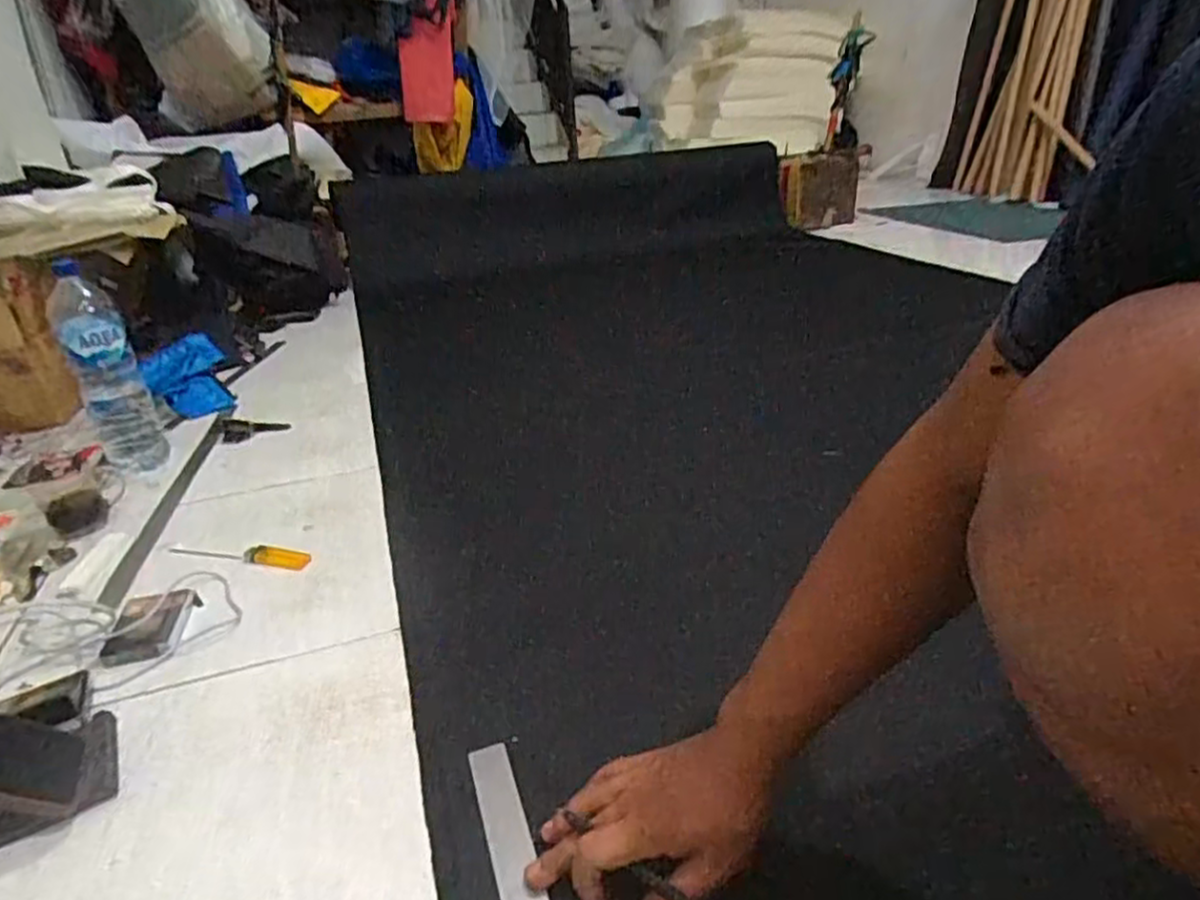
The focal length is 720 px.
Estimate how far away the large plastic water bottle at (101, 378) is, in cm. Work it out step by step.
Edges: (60, 259), (148, 472)
True size ≈ 34.4 cm
Size in pixels = √((148 - 60)² + (472 - 259)²) = 230 px
Depth = focal length × true size / size in pixels = 720 × 34.4 / 230 = 107.7 cm
